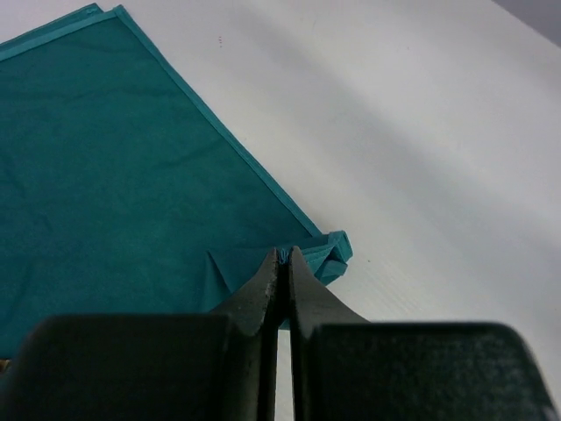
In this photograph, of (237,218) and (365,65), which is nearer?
(237,218)

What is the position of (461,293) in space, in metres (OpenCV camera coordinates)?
(0.133, 0.061, 0.257)

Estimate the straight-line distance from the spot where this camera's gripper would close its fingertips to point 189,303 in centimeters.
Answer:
11.4

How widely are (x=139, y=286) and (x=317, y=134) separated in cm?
18.5

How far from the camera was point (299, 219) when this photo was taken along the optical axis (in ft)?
0.863

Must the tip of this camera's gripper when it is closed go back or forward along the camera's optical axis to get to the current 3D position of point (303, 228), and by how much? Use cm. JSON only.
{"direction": "forward", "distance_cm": 11.3}

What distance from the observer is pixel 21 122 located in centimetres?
27.4

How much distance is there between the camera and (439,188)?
0.950 feet

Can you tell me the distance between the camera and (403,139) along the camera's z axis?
30.5 cm

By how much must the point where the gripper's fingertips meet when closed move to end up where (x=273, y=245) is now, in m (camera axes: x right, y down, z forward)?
(-0.007, 0.006, 0.104)

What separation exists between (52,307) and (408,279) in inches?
9.76

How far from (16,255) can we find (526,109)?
1.498 feet

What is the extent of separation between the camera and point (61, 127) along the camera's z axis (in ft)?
0.902

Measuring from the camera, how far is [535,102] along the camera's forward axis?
1.120 ft

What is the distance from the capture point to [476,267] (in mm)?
266

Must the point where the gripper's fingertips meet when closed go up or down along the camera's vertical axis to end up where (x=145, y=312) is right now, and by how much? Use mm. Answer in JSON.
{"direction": "down", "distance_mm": 49}

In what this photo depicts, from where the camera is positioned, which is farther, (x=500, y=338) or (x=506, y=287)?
(x=506, y=287)

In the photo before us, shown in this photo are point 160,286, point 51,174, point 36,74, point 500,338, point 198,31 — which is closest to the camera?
point 500,338

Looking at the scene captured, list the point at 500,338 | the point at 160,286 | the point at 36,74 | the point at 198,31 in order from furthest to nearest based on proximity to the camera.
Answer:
the point at 198,31 > the point at 36,74 > the point at 160,286 > the point at 500,338

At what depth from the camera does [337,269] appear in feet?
0.821

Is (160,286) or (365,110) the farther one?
(365,110)

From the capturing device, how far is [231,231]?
0.255 metres

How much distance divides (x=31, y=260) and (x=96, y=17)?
23.5 cm

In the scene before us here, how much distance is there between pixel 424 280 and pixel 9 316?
0.286m

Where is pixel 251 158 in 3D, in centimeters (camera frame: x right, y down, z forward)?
(-2.8, -4.4, 27.9)

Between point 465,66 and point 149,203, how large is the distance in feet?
1.099

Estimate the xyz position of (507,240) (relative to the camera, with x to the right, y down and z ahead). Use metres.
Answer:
(0.182, 0.023, 0.278)
